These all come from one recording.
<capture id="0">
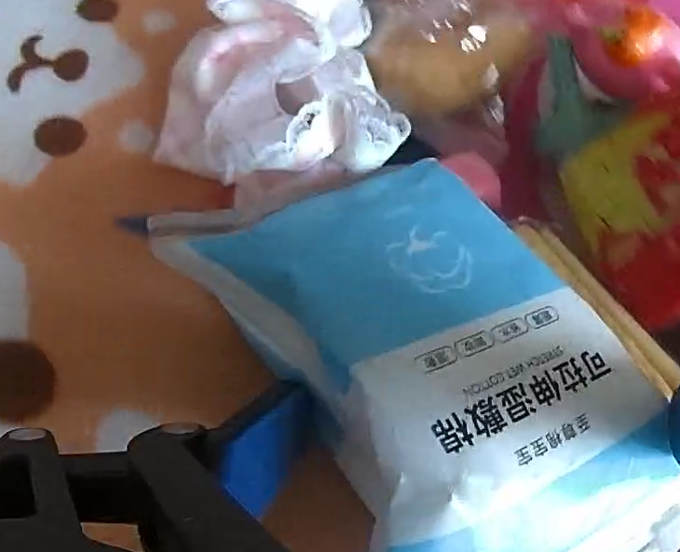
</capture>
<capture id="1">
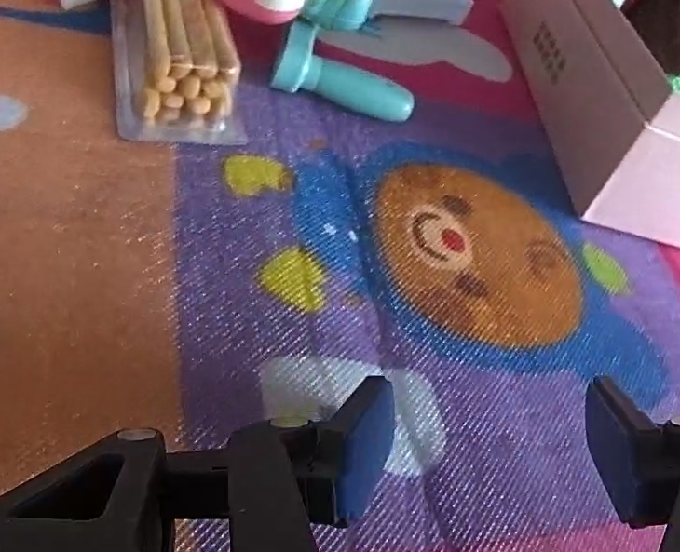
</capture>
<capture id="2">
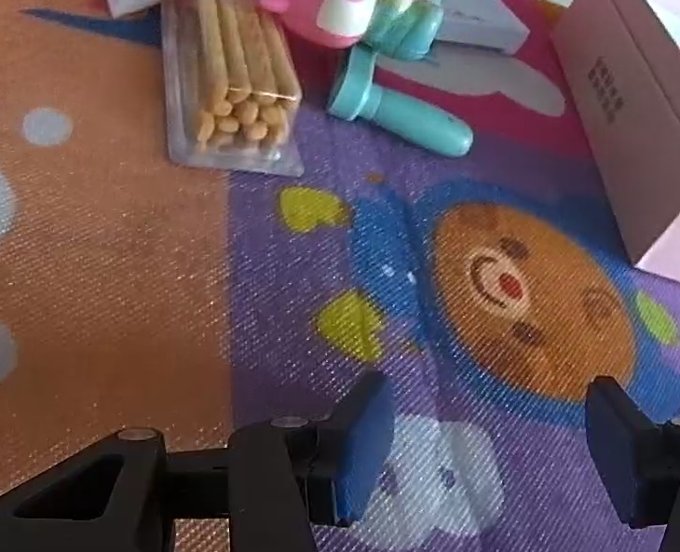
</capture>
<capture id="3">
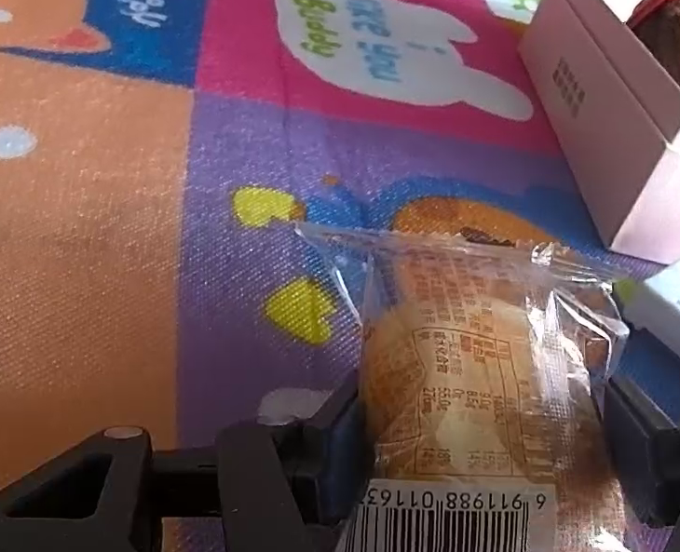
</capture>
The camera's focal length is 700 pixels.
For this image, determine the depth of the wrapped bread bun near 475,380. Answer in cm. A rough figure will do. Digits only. 12
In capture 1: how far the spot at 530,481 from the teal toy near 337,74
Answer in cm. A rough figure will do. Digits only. 16
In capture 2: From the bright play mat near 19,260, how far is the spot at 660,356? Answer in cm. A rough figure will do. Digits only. 21
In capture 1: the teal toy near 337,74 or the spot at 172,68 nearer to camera spot at 172,68
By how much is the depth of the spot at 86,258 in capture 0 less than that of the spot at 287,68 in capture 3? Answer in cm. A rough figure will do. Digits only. 12
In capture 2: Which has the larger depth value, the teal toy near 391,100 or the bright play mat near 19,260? teal toy
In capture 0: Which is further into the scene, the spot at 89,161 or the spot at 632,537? spot at 89,161
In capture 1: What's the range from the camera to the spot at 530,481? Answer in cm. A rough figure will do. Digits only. 17
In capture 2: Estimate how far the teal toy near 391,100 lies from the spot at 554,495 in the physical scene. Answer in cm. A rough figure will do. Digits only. 15
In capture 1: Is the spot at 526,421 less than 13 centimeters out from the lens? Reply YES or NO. NO
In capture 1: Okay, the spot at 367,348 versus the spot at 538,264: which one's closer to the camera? spot at 367,348
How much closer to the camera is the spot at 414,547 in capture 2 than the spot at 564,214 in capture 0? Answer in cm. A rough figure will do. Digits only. 4
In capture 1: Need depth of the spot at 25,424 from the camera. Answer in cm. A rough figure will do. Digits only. 14
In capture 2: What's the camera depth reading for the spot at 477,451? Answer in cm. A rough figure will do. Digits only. 18
